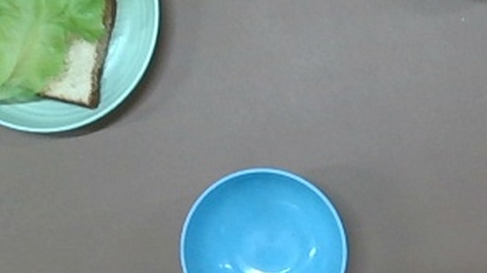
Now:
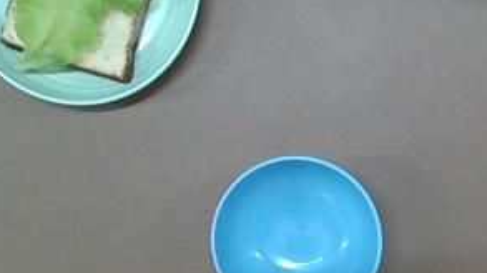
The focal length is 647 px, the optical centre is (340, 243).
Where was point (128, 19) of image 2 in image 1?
[92, 47]
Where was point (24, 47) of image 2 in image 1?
out of view
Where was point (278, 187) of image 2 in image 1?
[244, 200]
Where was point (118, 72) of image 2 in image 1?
[85, 98]
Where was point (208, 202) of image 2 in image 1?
[179, 218]
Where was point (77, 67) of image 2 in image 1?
[45, 96]
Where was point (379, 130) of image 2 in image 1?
[341, 139]
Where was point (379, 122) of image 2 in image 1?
[340, 131]
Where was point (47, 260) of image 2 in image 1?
out of view
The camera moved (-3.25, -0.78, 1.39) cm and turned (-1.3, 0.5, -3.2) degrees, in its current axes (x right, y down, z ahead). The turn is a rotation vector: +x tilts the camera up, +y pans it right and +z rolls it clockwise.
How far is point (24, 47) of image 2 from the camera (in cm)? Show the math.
In image 1: out of view, so can't triangulate
Depth ≈ 52.1 cm
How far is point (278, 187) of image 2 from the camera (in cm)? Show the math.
In image 1: (244, 200)
Lens distortion: small
With the camera's turn undone = (244, 200) rotated by (1.3, -0.5, 3.2) degrees = (241, 180)
Disparity in x = 241 − 278 = -37 px
Pixels from centre = 241 − 340 = -99 px
Depth = (focal length × move right − pixels from centre × move ahead) / disparity = (647 × (-3.25) − (-99) × 1.39) / (-37) = (-2102.75 − (-137.61)) / (-37) = -1965.14 / (-37) = 53.1 cm
